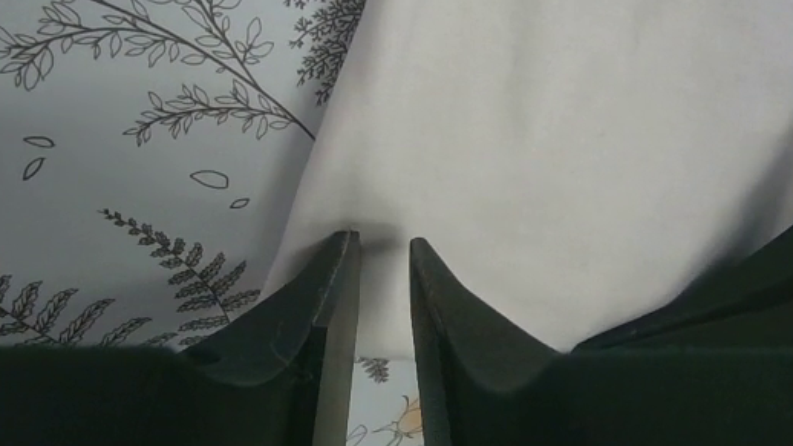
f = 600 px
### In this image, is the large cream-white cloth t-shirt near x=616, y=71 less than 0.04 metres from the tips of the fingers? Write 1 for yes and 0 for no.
0

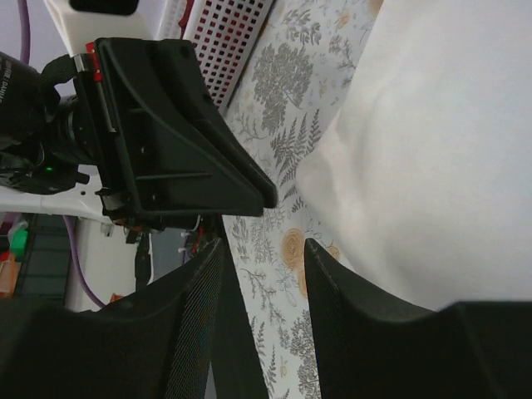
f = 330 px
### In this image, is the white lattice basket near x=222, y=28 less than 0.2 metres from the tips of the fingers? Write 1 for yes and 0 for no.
0

